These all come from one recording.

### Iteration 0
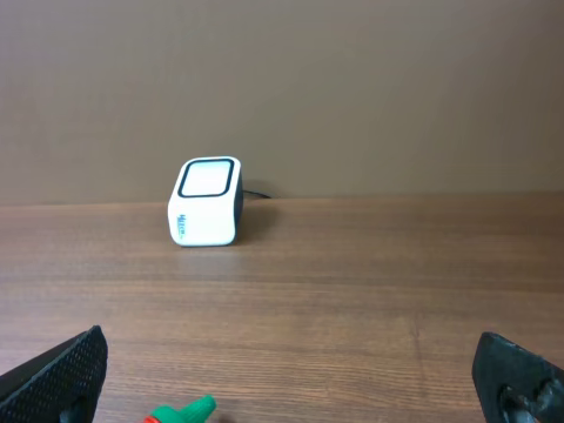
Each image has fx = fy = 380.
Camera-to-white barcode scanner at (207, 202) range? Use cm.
Approximately 50.0 cm

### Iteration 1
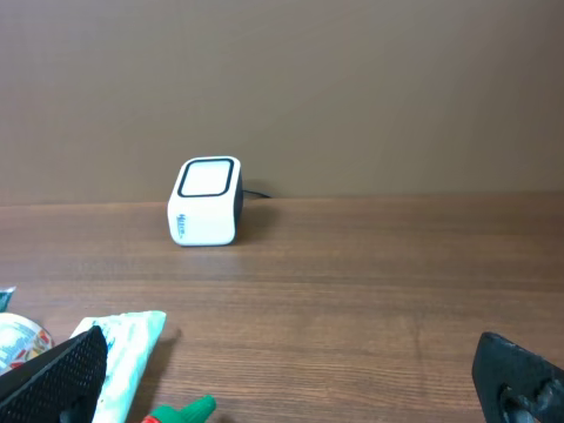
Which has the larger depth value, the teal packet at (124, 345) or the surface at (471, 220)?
The surface at (471, 220)
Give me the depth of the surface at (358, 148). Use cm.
Approximately 59.2 cm

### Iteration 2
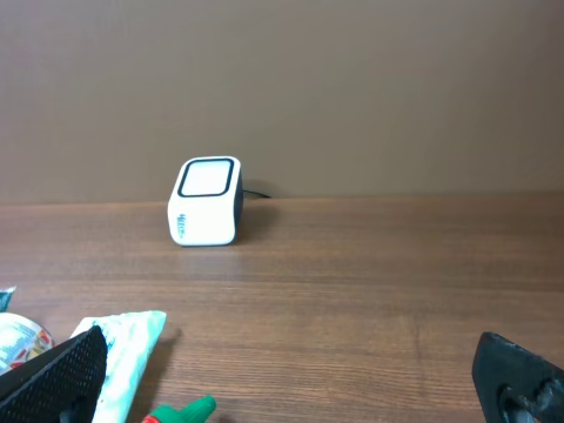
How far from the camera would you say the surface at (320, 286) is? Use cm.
Approximately 41.6 cm
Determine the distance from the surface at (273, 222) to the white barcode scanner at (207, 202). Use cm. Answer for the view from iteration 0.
Approximately 10.9 cm
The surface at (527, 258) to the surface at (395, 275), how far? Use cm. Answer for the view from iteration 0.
Approximately 15.6 cm
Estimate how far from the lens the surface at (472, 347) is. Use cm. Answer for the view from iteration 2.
Approximately 32.2 cm
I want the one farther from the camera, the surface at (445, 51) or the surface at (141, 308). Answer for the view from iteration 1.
The surface at (445, 51)
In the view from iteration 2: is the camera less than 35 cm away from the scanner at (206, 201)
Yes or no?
No
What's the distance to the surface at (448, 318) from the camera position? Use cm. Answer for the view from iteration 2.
Approximately 35.6 cm
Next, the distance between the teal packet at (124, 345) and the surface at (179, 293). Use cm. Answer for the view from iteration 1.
Approximately 10.9 cm
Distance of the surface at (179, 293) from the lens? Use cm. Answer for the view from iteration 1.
Approximately 43.0 cm
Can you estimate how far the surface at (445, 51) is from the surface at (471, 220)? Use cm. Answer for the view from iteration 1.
Approximately 23.5 cm
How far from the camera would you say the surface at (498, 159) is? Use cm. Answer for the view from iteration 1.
Approximately 57.2 cm
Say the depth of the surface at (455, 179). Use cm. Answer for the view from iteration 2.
Approximately 59.4 cm
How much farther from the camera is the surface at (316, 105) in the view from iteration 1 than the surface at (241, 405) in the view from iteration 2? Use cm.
27.9 cm
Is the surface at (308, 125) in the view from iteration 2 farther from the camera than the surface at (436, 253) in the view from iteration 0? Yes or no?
Yes
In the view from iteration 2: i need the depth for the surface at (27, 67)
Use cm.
Approximately 60.2 cm
